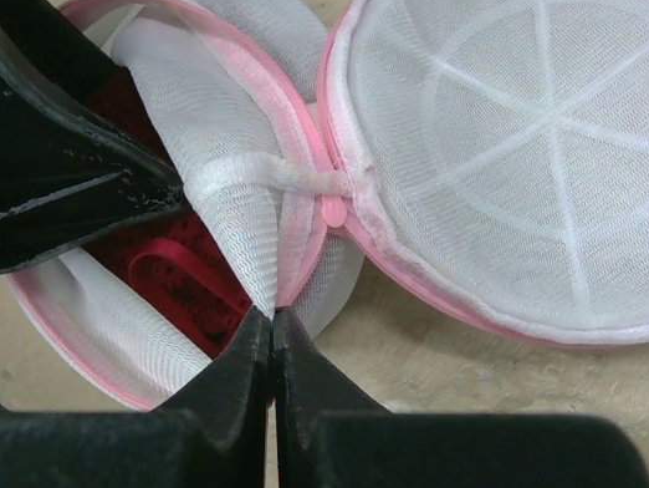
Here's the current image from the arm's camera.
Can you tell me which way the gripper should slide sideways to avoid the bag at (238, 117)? right
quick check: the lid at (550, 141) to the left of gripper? No
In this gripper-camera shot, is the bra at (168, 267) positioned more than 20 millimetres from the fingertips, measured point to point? Yes
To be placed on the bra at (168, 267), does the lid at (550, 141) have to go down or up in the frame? down
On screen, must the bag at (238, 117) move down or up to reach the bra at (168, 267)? down
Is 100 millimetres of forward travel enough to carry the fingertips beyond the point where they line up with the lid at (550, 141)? Yes
